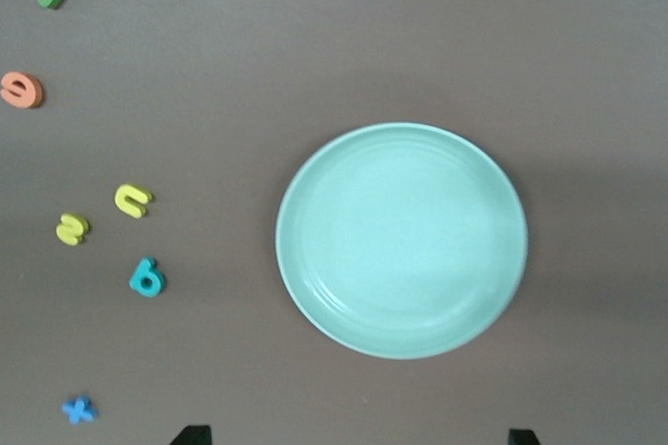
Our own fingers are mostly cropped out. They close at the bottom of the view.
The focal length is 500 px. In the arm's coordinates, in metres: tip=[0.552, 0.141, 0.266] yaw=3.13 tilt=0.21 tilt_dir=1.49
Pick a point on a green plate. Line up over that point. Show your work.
Green plate: at (402, 240)
Spot straight below the gripper: (385, 225)
Error right in the image: about 0.014 m
Error up in the image: about -0.013 m
Image right, in the arm's axes = (cos(yaw), sin(yaw)) = (cos(3.13), sin(3.13)) = (-1.000, 0.012)
Image up, in the arm's axes = (-sin(yaw), cos(yaw)) = (-0.012, -1.000)
Move = error right * image right + error up * image up = 0.014 * (-1.000, 0.012) + (-0.013) * (-0.012, -1.000) = (-0.014, 0.013) m
Target = tip + move = (0.552, 0.141) + (-0.014, 0.013) = (0.538, 0.154) m
Length of the move = sqrt((-0.014)^2 + 0.013^2) = 0.019 m
Lined up to begin with (within 0.02 m)? 0.019 < 0.02, so yes
